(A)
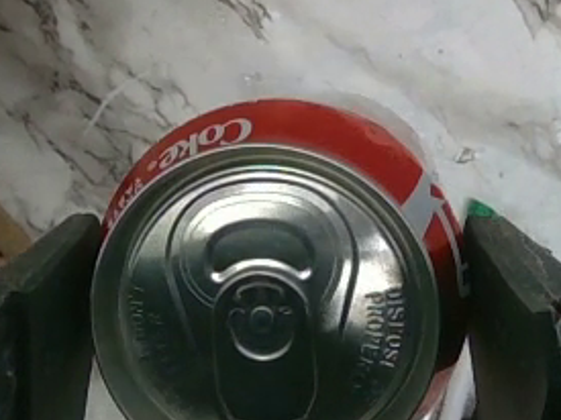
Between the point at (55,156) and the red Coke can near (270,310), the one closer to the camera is the red Coke can near (270,310).
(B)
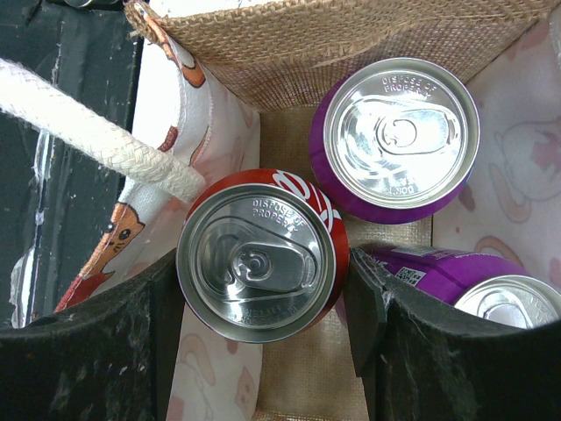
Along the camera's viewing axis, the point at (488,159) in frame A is 34.8 centimeters out.
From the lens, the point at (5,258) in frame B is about 26.8 centimeters away.
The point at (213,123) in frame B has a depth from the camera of 13.5 centimeters.
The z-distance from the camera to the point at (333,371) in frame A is 12.4 centimeters.
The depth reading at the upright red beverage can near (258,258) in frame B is 11.3 centimeters.
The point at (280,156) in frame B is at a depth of 23.6 centimeters.
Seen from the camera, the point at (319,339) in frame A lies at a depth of 12.3 centimeters.
